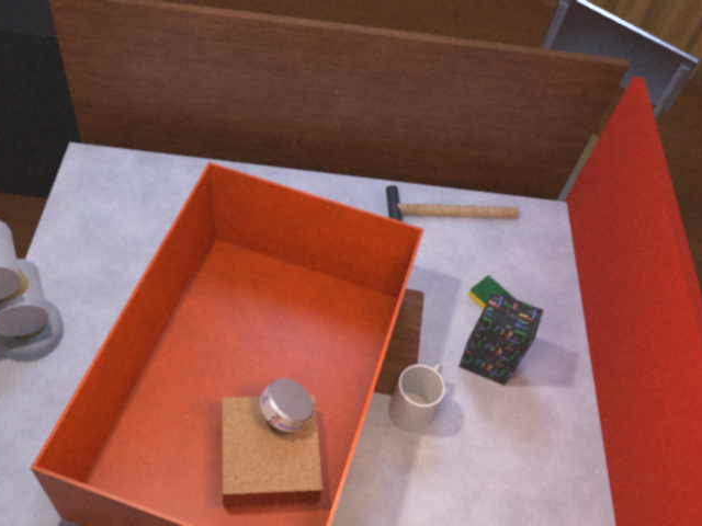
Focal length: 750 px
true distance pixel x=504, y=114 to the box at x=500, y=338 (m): 0.5
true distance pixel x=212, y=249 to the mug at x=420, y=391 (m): 0.5
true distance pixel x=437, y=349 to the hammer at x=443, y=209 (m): 0.3
